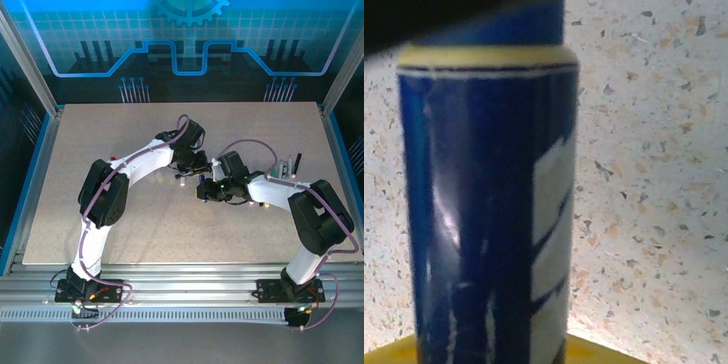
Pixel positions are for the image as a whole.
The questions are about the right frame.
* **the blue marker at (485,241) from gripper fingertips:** 2 in.
